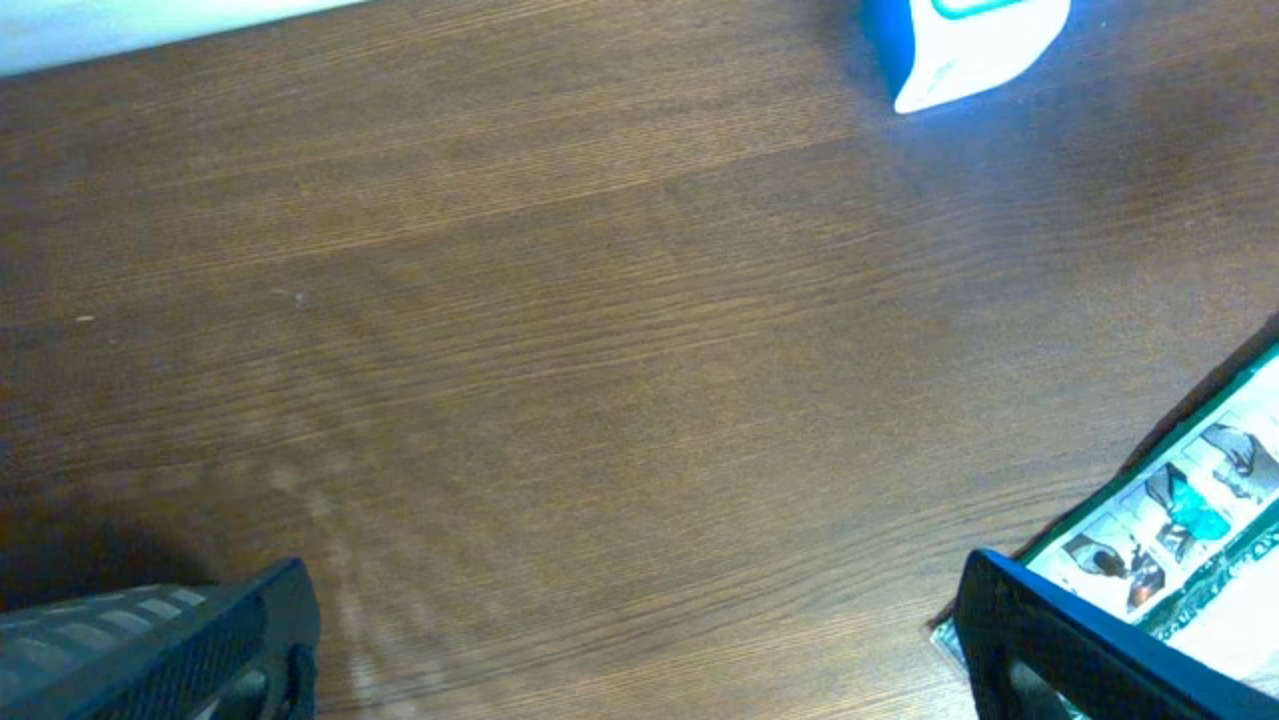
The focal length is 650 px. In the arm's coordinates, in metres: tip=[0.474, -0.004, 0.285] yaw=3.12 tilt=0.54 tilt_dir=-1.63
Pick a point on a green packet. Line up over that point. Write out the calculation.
Green packet: pixel (1156, 551)
Where the gripper would land: (628, 457)
Error right in the picture ~ 0.316 m
Error up in the picture ~ -0.052 m
Picture right, in the arm's axes = (cos(yaw), sin(yaw)) = (cos(3.12), sin(3.12)) = (-1.000, 0.022)
Picture up, in the arm's axes = (-sin(yaw), cos(yaw)) = (-0.022, -1.000)
Move = error right * picture right + error up * picture up = 0.316 * (-1.000, 0.022) + (-0.052) * (-0.022, -1.000) = (-0.315, 0.059) m
New position = tip + move = (0.474, -0.004) + (-0.315, 0.059) = (0.159, 0.055) m
Length of the move = sqrt((-0.315)**2 + 0.059**2) = 0.320 m
Lined up to begin with (within 0.02 m)? 0.320 >= 0.02, so no
